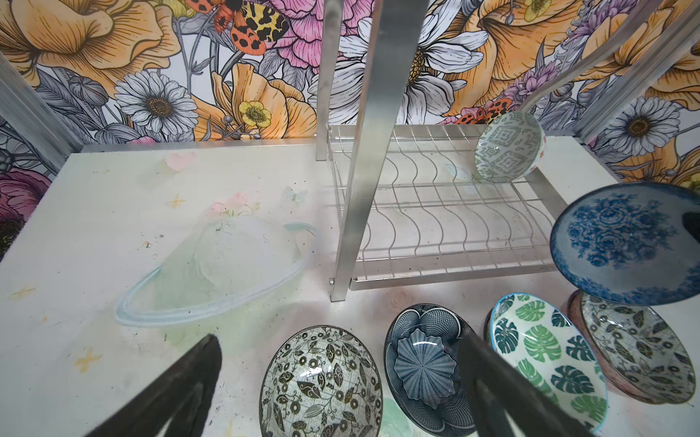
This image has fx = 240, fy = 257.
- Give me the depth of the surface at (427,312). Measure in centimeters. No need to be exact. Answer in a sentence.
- The distance between the lens and the surface at (427,312) is 30 cm.
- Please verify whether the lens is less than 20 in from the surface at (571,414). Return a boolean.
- True
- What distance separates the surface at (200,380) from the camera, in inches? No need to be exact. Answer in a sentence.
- Looking through the camera, the surface at (200,380) is about 3 in away.
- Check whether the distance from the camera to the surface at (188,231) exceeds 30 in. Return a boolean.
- False
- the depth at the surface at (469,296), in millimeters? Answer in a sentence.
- The z-distance from the camera to the surface at (469,296) is 365 mm.
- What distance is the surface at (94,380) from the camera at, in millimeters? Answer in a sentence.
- Along the camera's viewing axis, the surface at (94,380) is 272 mm out.
